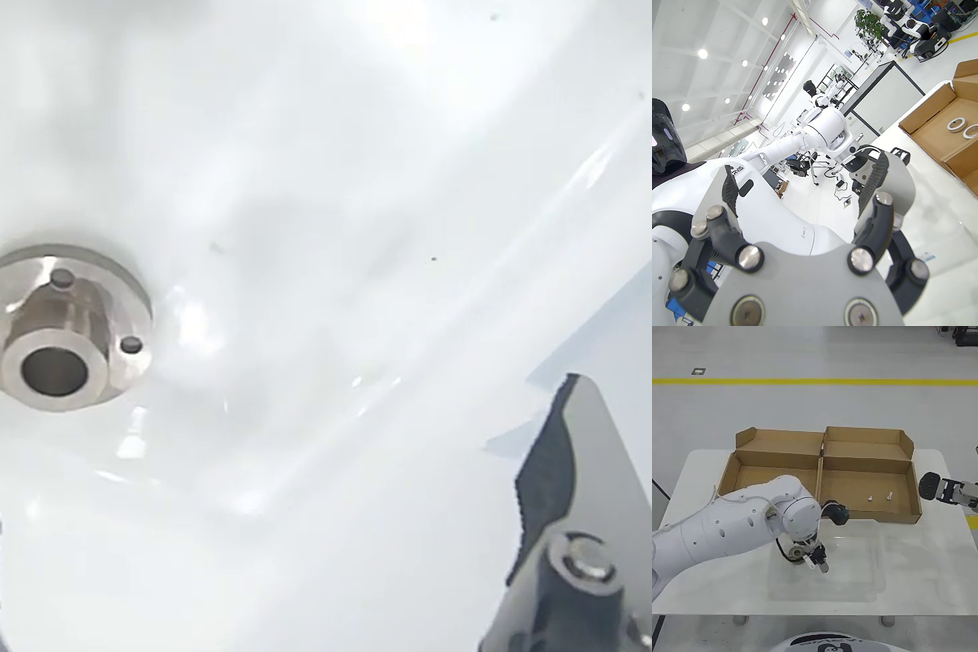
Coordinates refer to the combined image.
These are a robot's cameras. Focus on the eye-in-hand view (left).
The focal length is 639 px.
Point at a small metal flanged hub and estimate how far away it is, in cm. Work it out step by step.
Pixel: (55, 326)
Opposite edges: (56, 245), (56, 412)
Span in pixels = 412 - 245 = 167 px
Actual span: about 4.8 cm
Depth = focal length * actual span / span in pixels = 639 * 4.8 / 167 = 18.4 cm
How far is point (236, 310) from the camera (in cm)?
20.3
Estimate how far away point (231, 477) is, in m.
0.249
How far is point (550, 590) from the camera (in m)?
0.080
